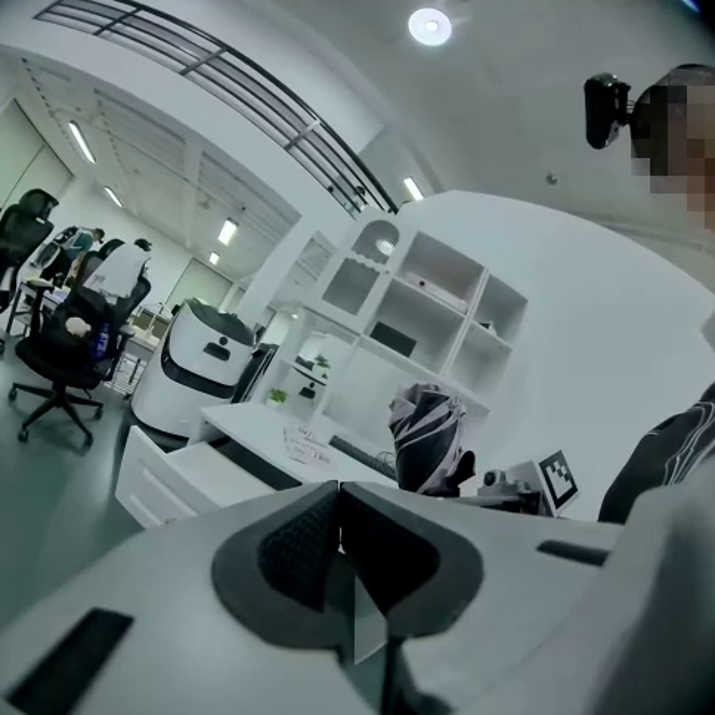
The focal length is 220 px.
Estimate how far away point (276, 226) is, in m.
2.859
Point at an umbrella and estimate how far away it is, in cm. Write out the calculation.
Location: (430, 433)
Edges: (393, 438), (460, 438)
Size in pixels = 460 − 393 = 67 px
True size ≈ 6.9 cm
Depth = focal length × true size ÷ size in pixels = 220 × 6.9 ÷ 67 = 22.7 cm
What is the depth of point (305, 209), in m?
1.999
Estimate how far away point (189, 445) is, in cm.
63.0
